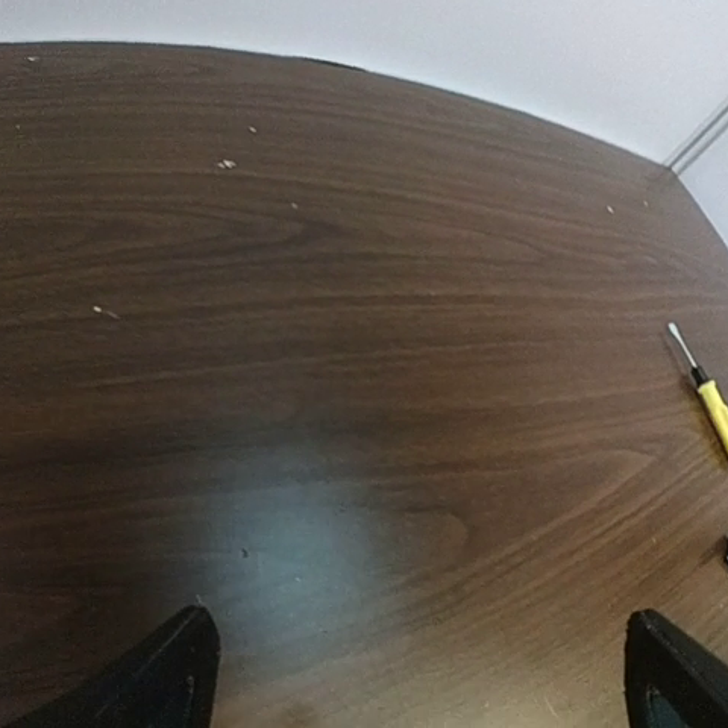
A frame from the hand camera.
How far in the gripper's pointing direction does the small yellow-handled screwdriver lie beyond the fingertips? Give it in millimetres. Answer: Around 294 millimeters.
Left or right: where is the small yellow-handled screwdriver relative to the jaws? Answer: Right.
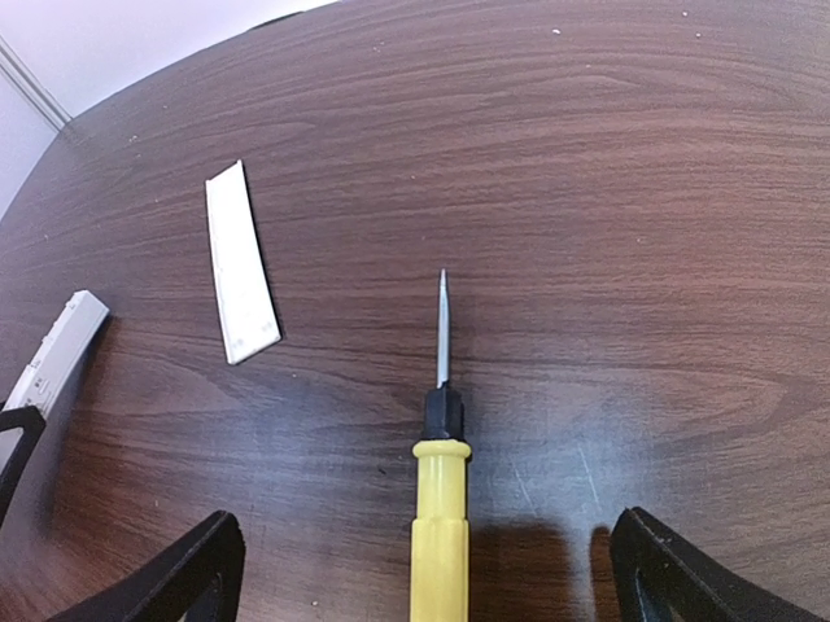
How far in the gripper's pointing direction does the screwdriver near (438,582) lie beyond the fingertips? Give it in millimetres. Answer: Around 10 millimeters.
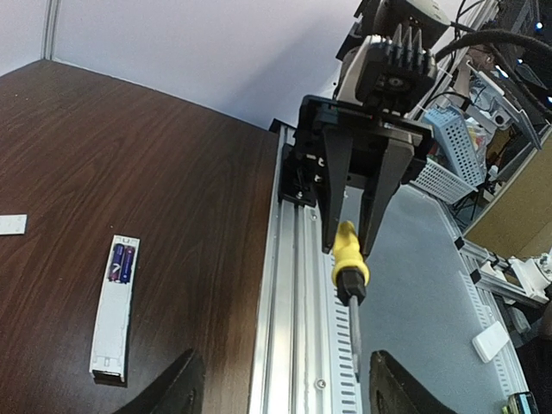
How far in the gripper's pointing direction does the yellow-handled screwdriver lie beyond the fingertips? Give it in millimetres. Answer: Around 45 millimeters.
